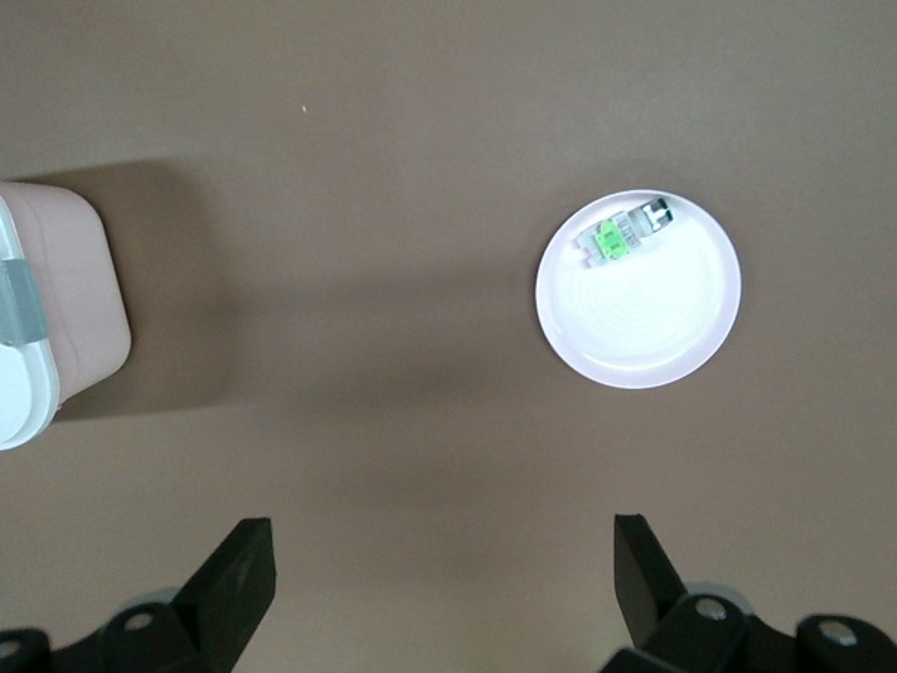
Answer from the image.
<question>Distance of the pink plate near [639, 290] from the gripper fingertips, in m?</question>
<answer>0.420</answer>
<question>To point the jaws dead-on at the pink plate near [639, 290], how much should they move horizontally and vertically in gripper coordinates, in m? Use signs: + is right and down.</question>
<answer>[0.162, -0.039]</answer>
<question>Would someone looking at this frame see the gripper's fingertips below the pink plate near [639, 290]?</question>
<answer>yes</answer>
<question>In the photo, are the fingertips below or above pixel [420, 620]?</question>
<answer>above</answer>
